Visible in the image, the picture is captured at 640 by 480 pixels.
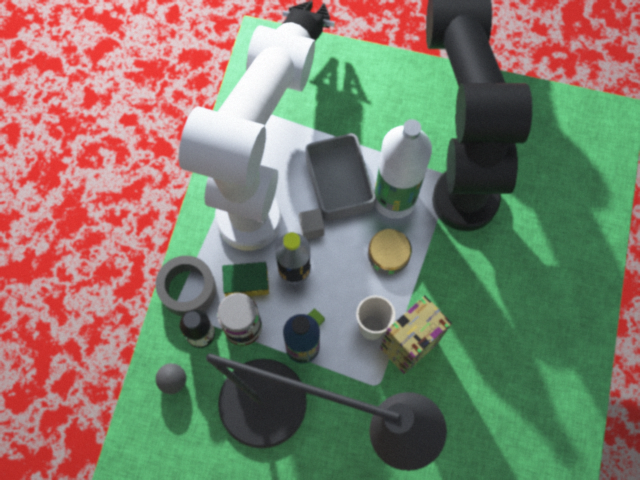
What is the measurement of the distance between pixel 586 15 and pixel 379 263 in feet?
5.38

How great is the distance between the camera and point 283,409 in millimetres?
1453

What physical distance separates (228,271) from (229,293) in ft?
0.14

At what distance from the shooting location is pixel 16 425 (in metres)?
2.25

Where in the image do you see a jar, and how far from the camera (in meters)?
(240, 319), 1.400 meters

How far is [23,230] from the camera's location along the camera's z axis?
2.44 meters

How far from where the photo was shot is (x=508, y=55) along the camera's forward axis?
2654mm

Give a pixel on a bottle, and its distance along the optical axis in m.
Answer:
(402,169), 1.377 m

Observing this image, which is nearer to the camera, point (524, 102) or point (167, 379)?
point (524, 102)

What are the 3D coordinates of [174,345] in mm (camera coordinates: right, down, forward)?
(-278, 202, 1510)

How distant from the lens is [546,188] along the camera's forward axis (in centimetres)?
162.1

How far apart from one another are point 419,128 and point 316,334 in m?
0.40

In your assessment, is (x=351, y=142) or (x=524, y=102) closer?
(x=524, y=102)

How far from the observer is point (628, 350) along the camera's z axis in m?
2.32

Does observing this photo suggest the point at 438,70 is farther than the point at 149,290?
No

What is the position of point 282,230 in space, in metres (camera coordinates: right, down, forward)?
(-0.075, -0.019, 1.589)

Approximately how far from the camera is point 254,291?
4.963 feet

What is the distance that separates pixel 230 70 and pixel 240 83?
0.39 m

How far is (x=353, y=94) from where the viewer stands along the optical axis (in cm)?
169.2
